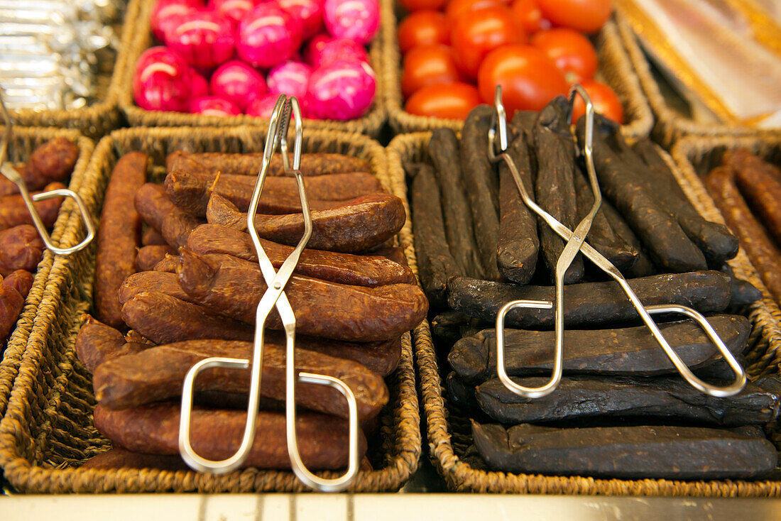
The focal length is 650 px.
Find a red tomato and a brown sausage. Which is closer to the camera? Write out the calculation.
Red tomato: at (520, 78), depth ~ 59.6 cm
Brown sausage: at (181, 356), depth ~ 33.0 cm
Comparison: 33.0 < 59.6
Closer to the camera: brown sausage
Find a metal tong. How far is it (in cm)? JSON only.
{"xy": [260, 323], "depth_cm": 33.1}
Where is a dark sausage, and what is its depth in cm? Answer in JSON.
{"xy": [591, 297], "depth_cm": 39.4}
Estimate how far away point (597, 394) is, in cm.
37.2
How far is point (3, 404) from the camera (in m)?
0.36
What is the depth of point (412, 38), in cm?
74.1
